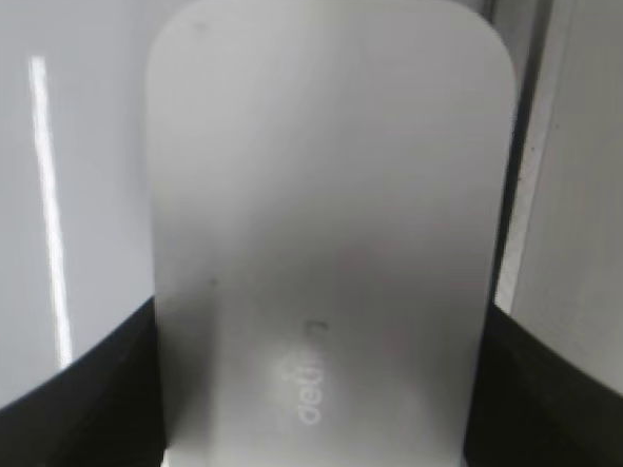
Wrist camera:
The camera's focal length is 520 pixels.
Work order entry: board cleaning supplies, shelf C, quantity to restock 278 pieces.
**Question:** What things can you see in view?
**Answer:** A rounded grey object, grey surfaces and dark gripper parts

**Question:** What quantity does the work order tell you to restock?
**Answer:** 278 pieces

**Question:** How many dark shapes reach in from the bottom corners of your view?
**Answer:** Two

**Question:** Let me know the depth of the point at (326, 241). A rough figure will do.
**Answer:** ~9 centimeters

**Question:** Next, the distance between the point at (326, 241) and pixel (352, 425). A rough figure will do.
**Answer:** ~4 centimeters

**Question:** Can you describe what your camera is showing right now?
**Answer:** A blurry close-up of a pale grey object with rounded corners and lettering on it, in front of lighter grey surfaces, with dark shapes at the bottom corners.

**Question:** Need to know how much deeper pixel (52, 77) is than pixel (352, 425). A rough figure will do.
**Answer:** ~5 centimeters

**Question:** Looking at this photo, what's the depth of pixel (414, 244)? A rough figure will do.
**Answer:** ~9 centimeters

